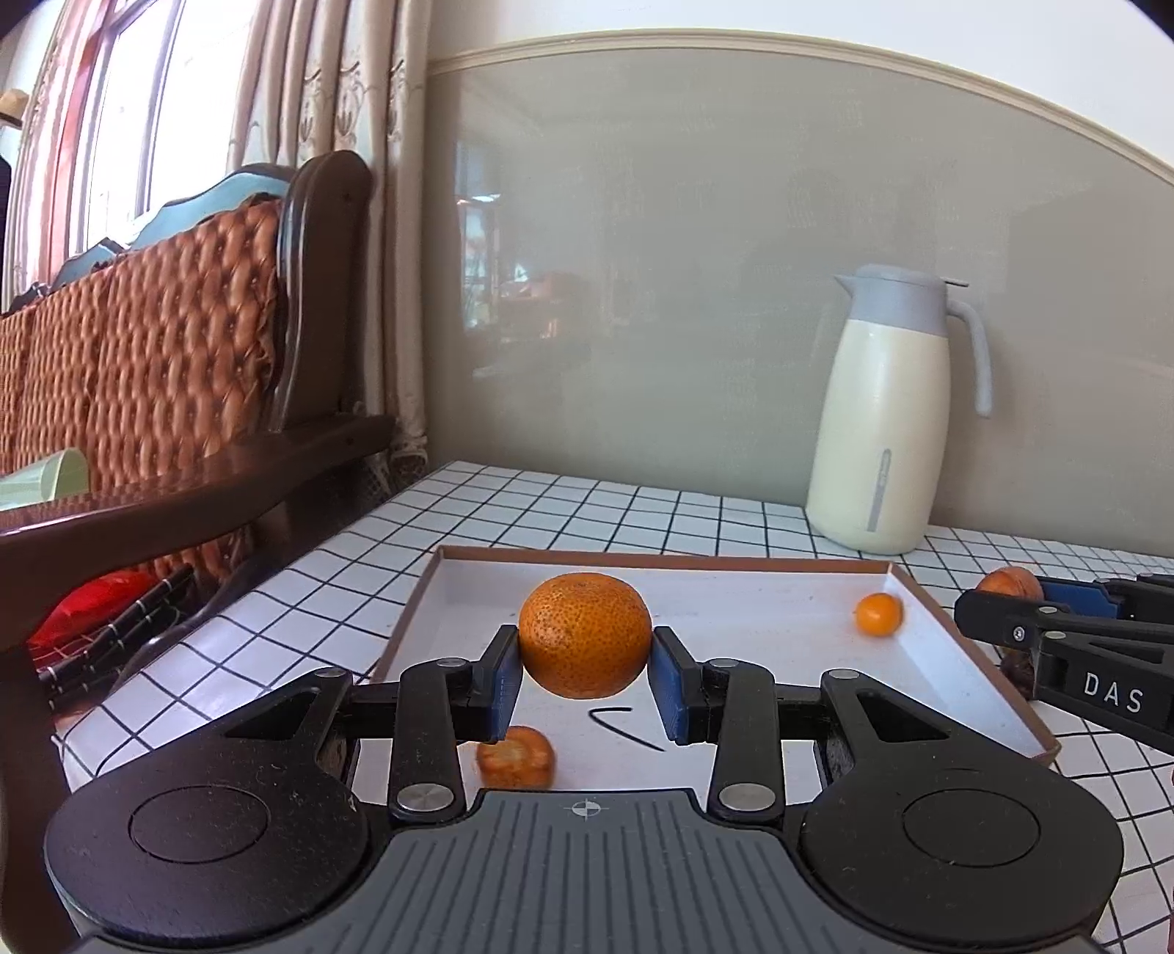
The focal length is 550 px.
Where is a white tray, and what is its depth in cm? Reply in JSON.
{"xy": [776, 614], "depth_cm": 37.8}
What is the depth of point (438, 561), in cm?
35.8
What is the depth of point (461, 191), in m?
0.613
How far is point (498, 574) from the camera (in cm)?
36.9
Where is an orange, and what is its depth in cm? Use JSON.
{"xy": [585, 627], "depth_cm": 13.3}
